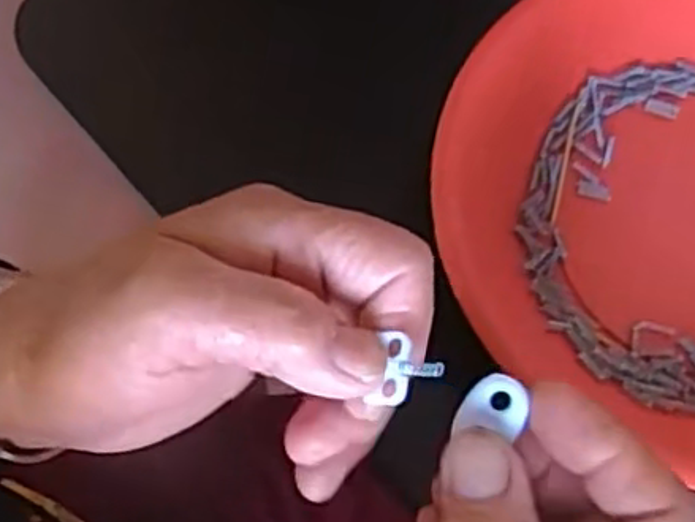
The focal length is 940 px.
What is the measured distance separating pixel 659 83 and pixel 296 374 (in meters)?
0.209

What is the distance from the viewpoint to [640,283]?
328 millimetres

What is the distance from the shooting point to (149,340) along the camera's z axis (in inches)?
8.40

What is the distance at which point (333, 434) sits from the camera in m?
0.245

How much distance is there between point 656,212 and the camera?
0.341 m

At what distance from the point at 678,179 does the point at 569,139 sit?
4.2cm

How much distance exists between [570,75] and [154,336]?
0.682 ft

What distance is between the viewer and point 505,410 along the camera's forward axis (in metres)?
0.229

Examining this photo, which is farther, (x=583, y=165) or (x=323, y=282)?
(x=583, y=165)

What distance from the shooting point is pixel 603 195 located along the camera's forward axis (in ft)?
1.122

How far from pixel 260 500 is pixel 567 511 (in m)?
0.267

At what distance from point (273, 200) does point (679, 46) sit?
0.650 feet

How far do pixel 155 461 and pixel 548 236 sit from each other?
0.230m

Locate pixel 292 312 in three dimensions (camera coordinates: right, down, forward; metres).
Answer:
(-0.013, 0.012, 0.217)

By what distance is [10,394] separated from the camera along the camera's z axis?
0.235 meters

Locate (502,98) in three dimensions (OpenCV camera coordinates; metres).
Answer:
(0.054, -0.055, 0.339)

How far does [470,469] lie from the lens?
8.59 inches

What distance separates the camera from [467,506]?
21.4 cm

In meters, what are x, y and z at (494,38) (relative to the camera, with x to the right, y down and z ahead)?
(0.051, -0.075, 0.340)
